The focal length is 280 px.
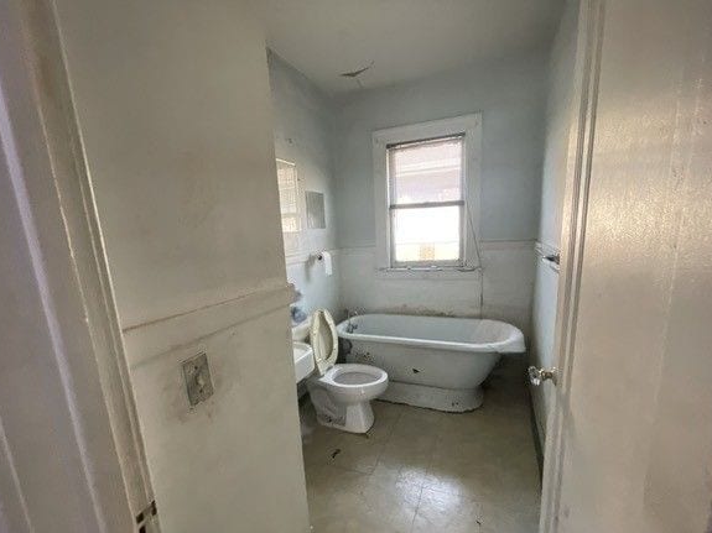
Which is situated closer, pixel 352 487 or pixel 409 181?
pixel 352 487

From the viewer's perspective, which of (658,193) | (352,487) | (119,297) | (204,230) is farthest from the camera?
(352,487)

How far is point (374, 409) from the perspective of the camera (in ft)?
7.52

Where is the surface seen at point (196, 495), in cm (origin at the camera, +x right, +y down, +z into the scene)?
(-38, 55, 69)

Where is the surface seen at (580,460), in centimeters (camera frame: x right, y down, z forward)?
(53, 46, 65)

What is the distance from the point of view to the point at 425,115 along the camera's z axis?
251 cm

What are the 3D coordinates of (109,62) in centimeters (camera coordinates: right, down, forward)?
(-45, -37, 53)

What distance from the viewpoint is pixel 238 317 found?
0.78 metres

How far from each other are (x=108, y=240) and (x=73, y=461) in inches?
13.6

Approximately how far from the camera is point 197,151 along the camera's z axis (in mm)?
690

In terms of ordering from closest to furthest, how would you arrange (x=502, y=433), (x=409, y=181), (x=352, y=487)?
1. (x=352, y=487)
2. (x=502, y=433)
3. (x=409, y=181)

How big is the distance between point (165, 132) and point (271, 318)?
1.83 feet

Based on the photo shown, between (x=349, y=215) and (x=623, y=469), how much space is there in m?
2.65

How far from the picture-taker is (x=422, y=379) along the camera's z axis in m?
2.26

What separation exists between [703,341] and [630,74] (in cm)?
47

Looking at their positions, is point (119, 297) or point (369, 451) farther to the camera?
point (369, 451)

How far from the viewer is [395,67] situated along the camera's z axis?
2292 mm

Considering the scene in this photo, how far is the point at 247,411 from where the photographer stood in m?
0.83

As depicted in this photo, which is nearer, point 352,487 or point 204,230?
point 204,230

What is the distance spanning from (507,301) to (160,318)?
8.48 feet

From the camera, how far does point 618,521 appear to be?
0.47 m

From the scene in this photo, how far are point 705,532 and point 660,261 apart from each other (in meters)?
0.29

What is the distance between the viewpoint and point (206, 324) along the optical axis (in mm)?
697
